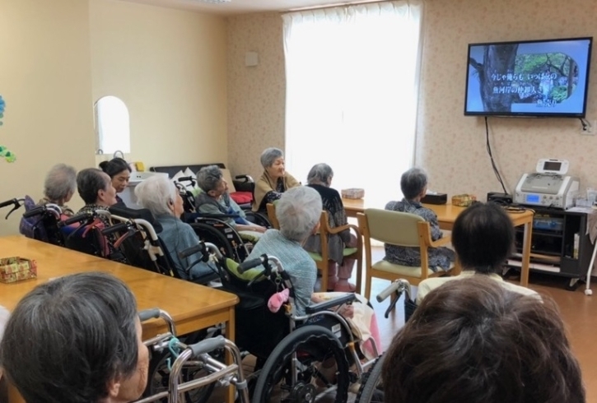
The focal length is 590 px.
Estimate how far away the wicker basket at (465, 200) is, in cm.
443.8
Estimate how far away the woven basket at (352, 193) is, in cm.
484.4
